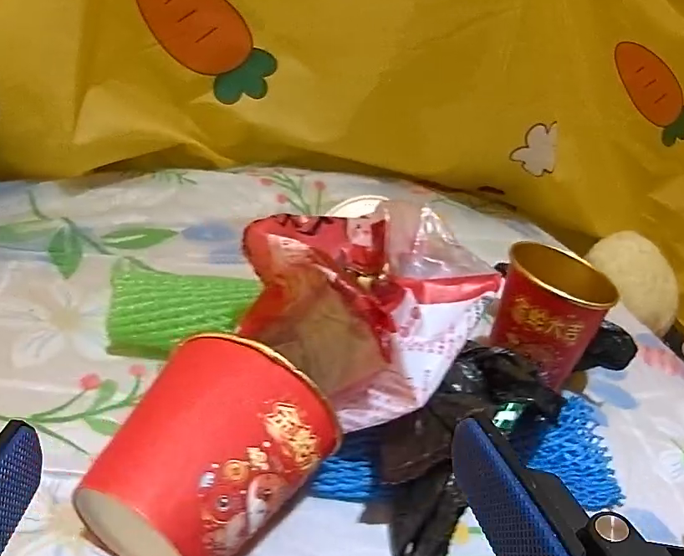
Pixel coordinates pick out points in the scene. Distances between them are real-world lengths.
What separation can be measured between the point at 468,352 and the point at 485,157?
1.006ft

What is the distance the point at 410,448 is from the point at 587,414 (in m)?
0.146

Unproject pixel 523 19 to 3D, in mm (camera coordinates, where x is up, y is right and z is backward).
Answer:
(226, 172, -396)

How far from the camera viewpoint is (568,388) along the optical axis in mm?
325

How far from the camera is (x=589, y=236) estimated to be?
60.8cm

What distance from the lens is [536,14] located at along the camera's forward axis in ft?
1.306

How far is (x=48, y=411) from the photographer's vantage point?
0.206m

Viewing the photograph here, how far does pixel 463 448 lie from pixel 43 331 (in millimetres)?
243

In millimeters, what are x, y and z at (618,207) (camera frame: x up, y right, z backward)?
(96, 388, -629)

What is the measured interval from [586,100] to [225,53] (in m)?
0.416

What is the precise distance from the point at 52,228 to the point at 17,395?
166 mm

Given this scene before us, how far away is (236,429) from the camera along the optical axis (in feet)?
0.536

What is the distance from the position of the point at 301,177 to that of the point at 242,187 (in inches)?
2.51

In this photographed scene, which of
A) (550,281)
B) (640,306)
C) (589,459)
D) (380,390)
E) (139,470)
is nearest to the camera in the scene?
(139,470)

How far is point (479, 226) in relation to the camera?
49.2 centimetres

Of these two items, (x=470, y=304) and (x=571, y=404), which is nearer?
(x=470, y=304)

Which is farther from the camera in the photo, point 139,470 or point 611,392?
point 611,392

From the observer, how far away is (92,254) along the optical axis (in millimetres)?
328

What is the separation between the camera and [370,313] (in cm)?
21.1

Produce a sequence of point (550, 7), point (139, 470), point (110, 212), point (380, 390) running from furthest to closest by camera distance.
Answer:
point (550, 7) → point (110, 212) → point (380, 390) → point (139, 470)

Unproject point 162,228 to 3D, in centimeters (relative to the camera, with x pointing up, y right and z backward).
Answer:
(4.0, -14.0, -38.1)

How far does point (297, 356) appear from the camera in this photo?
233 millimetres

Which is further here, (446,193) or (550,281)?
(446,193)
